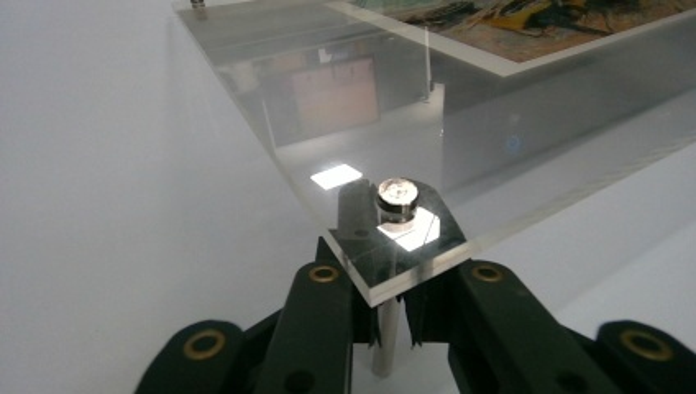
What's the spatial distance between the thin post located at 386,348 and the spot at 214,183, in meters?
0.099m

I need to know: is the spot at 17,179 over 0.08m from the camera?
yes

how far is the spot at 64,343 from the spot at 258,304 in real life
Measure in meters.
0.058m

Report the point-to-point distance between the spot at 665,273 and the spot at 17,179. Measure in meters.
0.258m

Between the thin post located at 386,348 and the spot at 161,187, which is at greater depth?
the spot at 161,187

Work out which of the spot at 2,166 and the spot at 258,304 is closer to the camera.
the spot at 258,304

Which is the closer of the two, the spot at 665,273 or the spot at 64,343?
the spot at 64,343

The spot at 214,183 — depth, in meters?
0.148m

